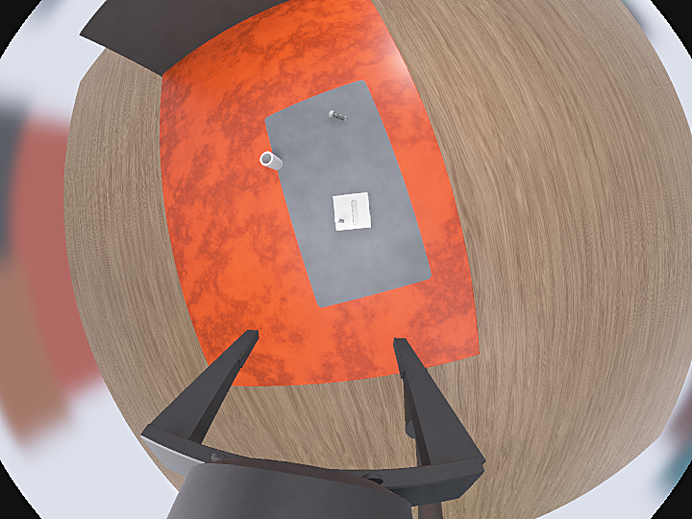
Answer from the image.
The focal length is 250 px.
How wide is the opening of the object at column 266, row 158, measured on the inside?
about 2.3 cm
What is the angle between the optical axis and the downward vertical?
about 12°
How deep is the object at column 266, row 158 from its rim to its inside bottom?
about 5.0 cm
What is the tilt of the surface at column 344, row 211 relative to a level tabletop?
about 0°
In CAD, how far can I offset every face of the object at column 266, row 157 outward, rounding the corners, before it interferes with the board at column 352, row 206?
about 13.9 cm
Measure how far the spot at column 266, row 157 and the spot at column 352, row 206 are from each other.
about 20.9 cm
